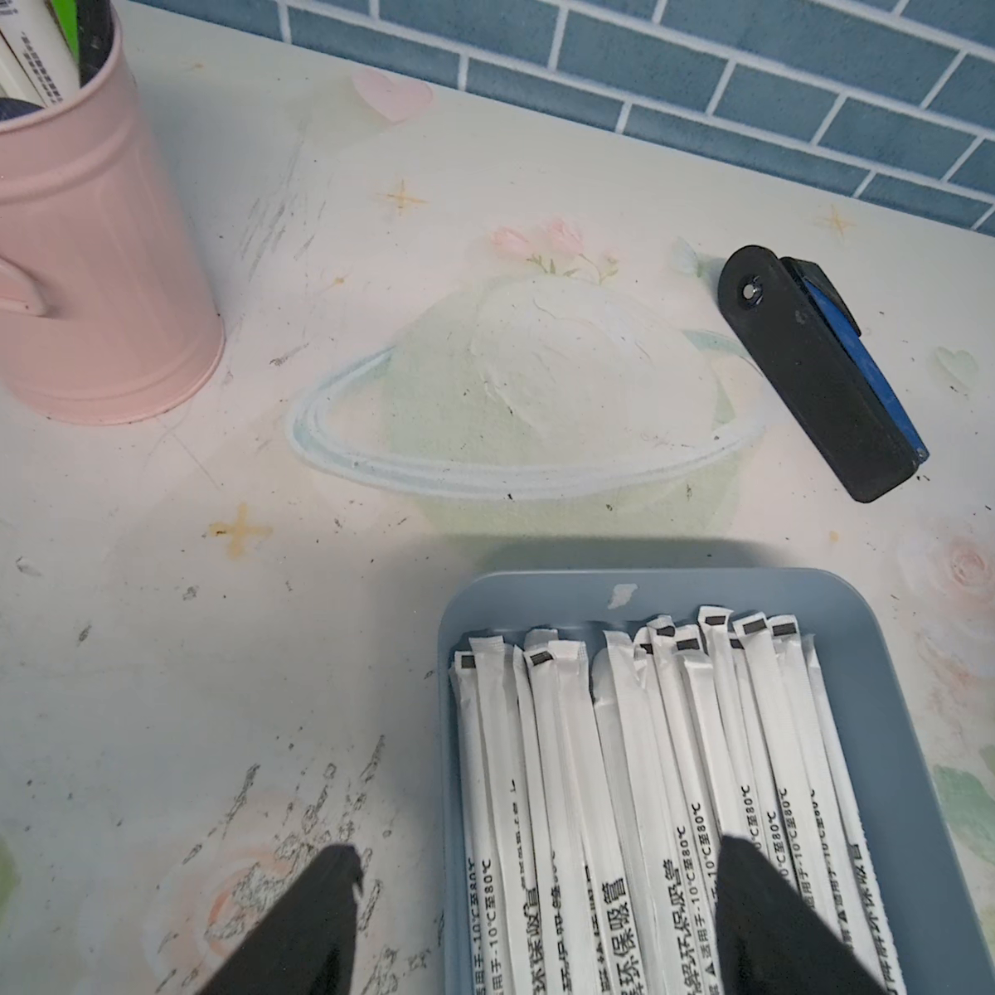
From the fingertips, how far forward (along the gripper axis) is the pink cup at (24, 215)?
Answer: roughly 0.123 m
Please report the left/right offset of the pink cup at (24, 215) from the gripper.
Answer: 0.149 m left
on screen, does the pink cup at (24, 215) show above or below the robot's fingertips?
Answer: above
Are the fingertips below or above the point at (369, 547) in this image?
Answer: below
